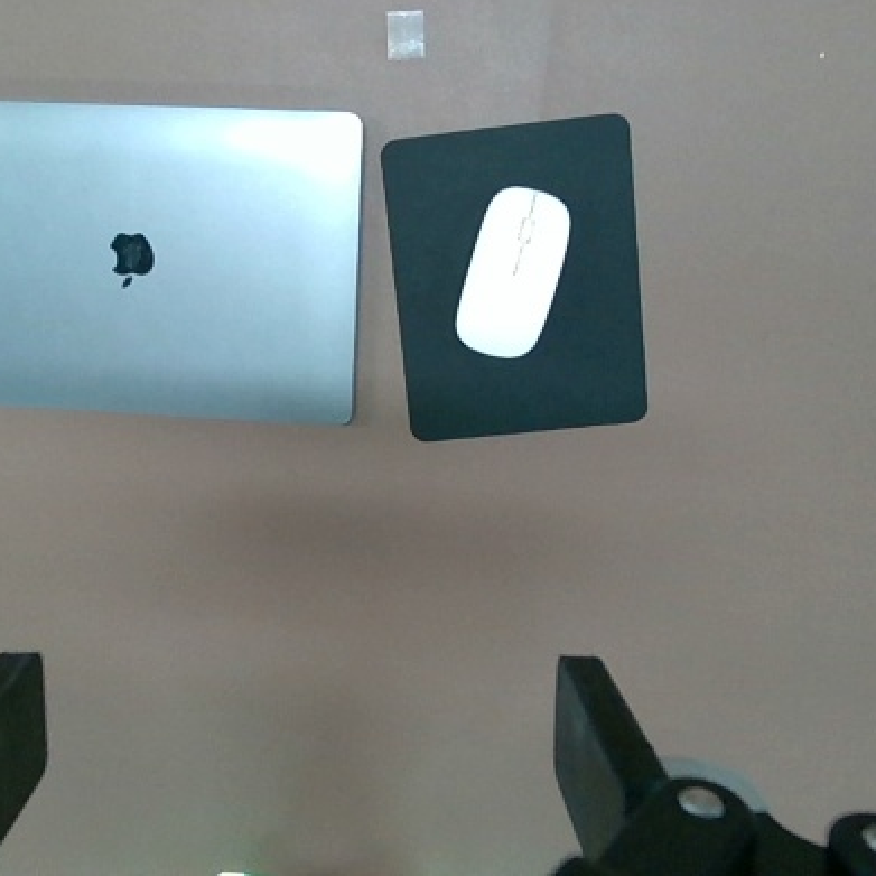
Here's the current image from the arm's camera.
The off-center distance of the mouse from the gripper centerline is 116 mm right.
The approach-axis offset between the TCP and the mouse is 424 mm.
